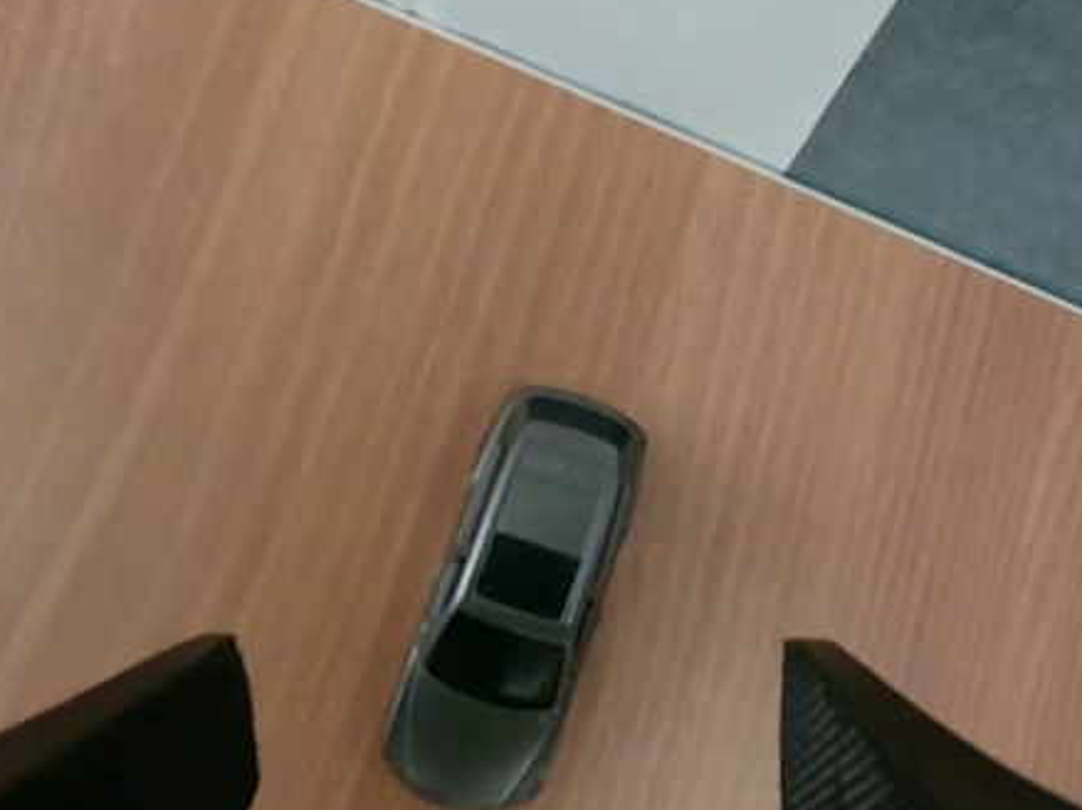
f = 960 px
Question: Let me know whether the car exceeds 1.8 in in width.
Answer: No

